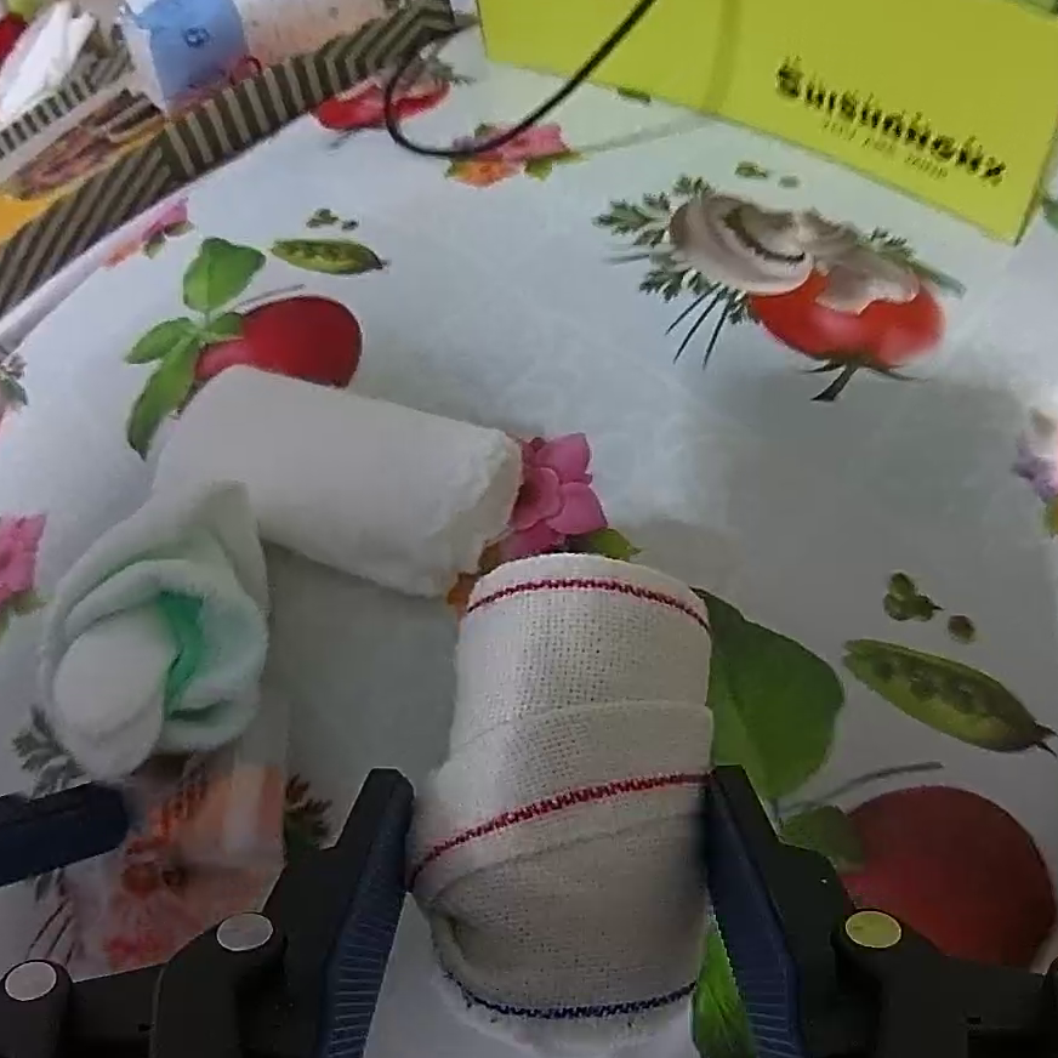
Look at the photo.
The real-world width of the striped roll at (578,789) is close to 4 cm.
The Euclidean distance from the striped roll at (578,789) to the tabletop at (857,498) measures 12 cm.
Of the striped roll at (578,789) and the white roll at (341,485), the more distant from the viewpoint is the white roll.
